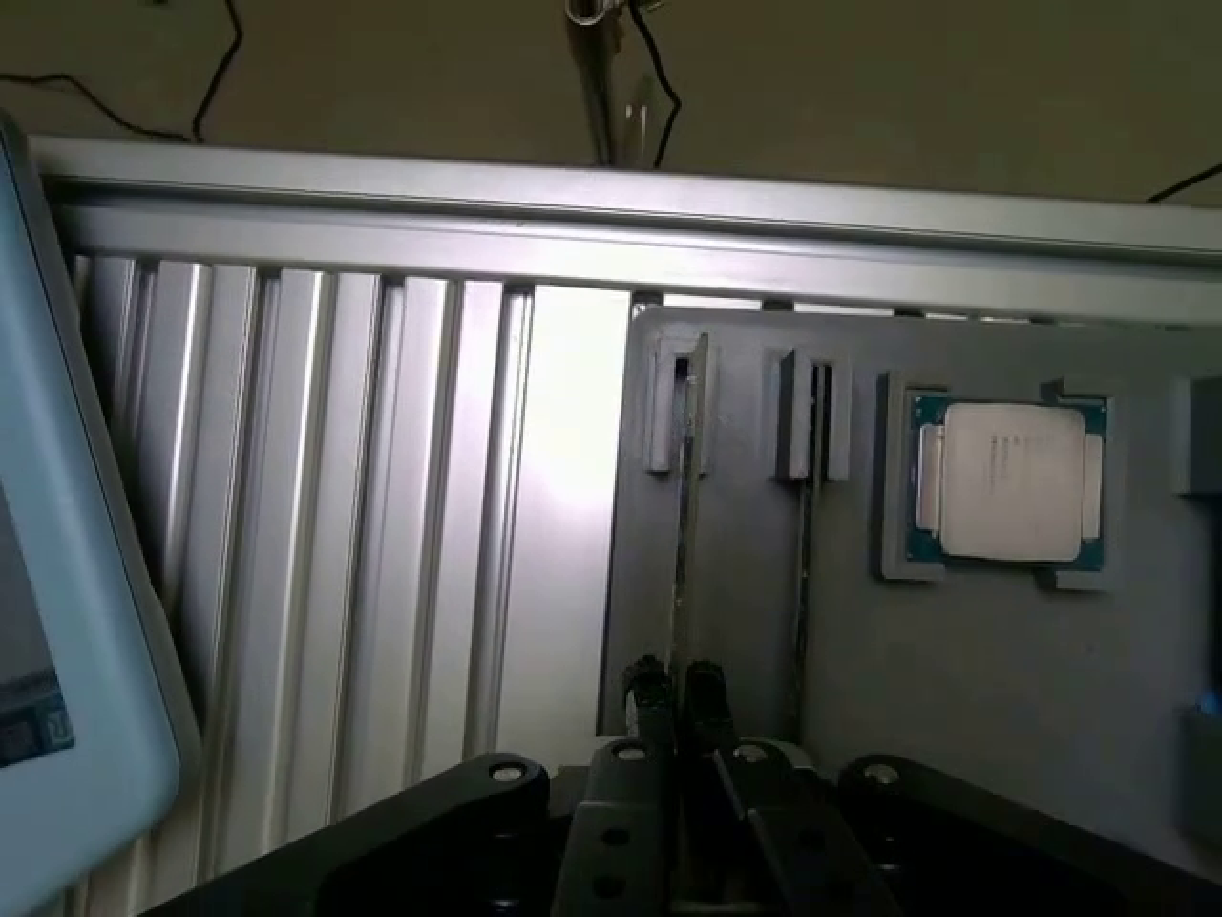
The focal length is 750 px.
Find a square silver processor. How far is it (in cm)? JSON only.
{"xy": [1007, 472], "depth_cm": 20.2}
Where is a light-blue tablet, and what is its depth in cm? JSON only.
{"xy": [100, 740], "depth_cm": 19.2}
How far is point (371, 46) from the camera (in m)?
1.083
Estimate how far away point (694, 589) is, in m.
0.218
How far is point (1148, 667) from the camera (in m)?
0.210
